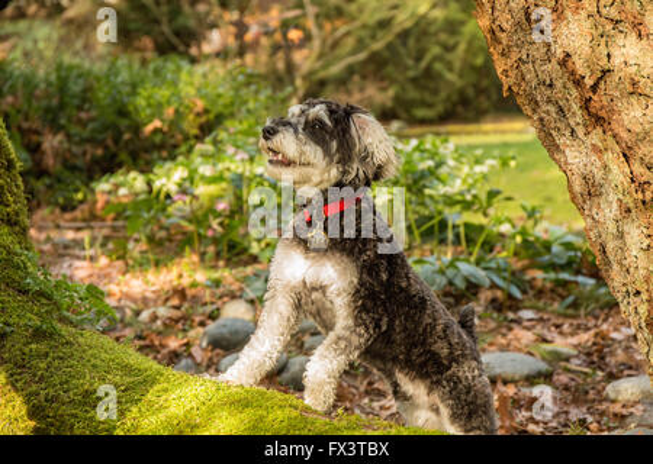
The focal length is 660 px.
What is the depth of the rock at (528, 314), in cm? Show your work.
Edges: (516, 314), (539, 314)
Real span ≈ 21.8 cm
Apparent span = 539 - 516 = 23 px
Depth = focal length · real span / apparent span = 660 · 21.8 / 23 = 625.6 cm
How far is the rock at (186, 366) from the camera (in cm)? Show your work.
Edges: (173, 366), (197, 366)
Real span ≈ 17.8 cm
Apparent span = 197 - 173 = 24 px
Depth = focal length · real span / apparent span = 660 · 17.8 / 24 = 489.5 cm
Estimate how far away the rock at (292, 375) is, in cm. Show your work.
Edges: (299, 354), (292, 390)
Real span ≈ 26.7 cm
Apparent span = √((299 - 292)² + (390 - 354)²) = 37 px
Depth = focal length · real span / apparent span = 660 · 26.7 / 37 = 476.3 cm
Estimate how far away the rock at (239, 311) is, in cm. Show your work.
Edges: (220, 309), (255, 313)
Real span ≈ 31.8 cm
Apparent span = √((255 - 220)² + (313 - 309)²) = 35 px
Depth = focal length · real span / apparent span = 660 · 31.8 / 35 = 599.7 cm
